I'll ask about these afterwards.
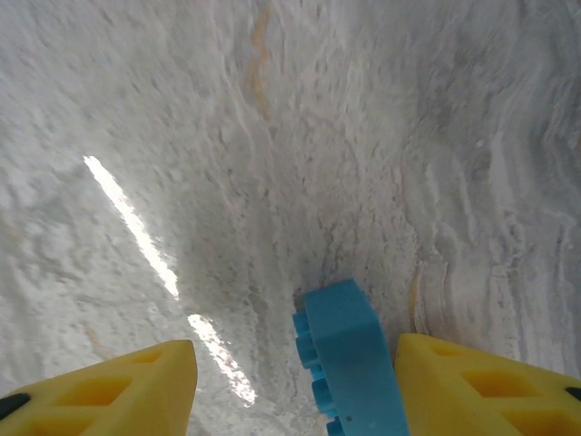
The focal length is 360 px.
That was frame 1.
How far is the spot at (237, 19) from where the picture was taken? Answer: The picture puts the spot at (237, 19) at a depth of 10.9 centimeters.
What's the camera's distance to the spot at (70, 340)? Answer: Looking through the camera, the spot at (70, 340) is about 12.5 centimeters away.
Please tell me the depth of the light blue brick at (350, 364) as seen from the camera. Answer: The range from the camera to the light blue brick at (350, 364) is 9.7 centimeters.
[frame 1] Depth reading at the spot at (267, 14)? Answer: The range from the camera to the spot at (267, 14) is 10.9 centimeters.
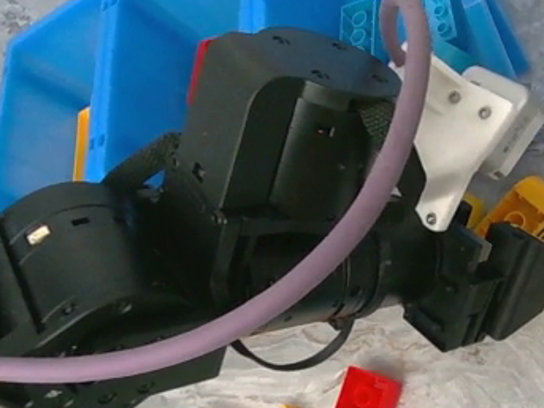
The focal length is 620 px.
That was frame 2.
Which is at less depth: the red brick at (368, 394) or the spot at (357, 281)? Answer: Looking at the red brick at (368, 394) and the spot at (357, 281), what sits nearer the lens is the spot at (357, 281).
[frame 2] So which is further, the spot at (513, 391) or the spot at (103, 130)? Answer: Seen from the camera, of the spot at (513, 391) and the spot at (103, 130) the further one is the spot at (103, 130).
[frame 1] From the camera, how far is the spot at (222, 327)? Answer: The distance from the camera to the spot at (222, 327) is 12.7 centimeters.
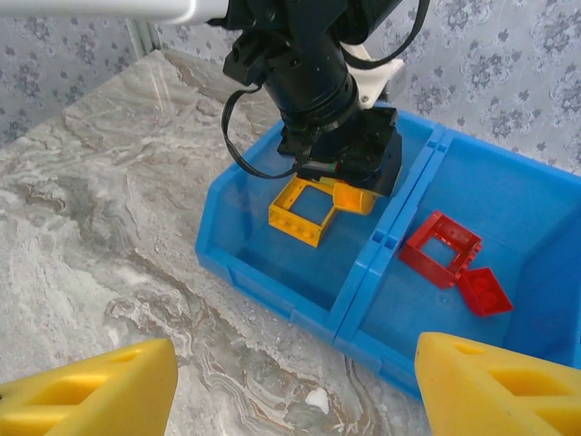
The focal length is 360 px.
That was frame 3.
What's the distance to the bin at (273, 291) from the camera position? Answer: The distance from the camera to the bin at (273, 291) is 31.1 centimeters.
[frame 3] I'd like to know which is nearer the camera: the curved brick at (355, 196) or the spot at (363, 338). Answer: Looking at the curved brick at (355, 196) and the spot at (363, 338), the camera sits closer to the spot at (363, 338).
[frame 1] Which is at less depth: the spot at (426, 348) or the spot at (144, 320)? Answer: The spot at (426, 348) and the spot at (144, 320) differ in depth, and the closer of them is the spot at (426, 348).
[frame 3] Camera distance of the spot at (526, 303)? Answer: The picture puts the spot at (526, 303) at a depth of 34.0 centimeters.
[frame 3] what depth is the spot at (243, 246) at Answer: From where the picture was taken, the spot at (243, 246) is about 39.6 centimeters away.
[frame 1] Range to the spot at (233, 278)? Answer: From the lens, the spot at (233, 278) is about 12.4 centimeters away.
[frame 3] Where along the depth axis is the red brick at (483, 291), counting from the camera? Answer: Along the camera's viewing axis, the red brick at (483, 291) is 35.3 centimeters out.
